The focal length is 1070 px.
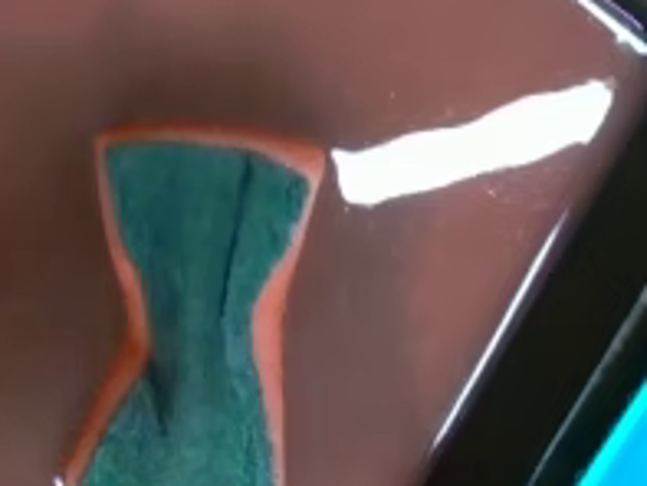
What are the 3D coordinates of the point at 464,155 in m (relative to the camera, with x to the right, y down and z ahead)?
(0.037, -0.023, 0.275)

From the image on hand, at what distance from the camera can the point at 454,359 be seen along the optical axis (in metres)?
0.283

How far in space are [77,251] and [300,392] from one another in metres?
0.067

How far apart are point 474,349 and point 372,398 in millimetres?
30

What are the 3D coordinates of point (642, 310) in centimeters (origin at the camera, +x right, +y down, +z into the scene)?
(8.8, 1.8, 28.9)

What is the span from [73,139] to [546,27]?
0.399ft

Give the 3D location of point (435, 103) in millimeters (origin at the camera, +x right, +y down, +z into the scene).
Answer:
(29, -36, 271)

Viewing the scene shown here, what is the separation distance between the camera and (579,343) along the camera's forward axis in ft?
0.912

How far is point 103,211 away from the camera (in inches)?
10.27

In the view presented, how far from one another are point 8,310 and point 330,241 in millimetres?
80

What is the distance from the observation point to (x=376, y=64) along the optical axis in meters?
0.267

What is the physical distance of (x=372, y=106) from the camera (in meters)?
0.268

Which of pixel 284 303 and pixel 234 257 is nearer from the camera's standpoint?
pixel 234 257

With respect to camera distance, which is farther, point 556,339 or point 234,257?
point 556,339

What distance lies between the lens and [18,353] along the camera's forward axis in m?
0.263

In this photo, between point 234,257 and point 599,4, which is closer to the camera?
point 234,257

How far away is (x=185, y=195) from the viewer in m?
0.236

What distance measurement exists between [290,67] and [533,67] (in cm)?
6.3

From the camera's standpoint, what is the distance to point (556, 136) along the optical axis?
27.8 centimetres

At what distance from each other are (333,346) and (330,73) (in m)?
0.070

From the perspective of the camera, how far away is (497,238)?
0.917 feet
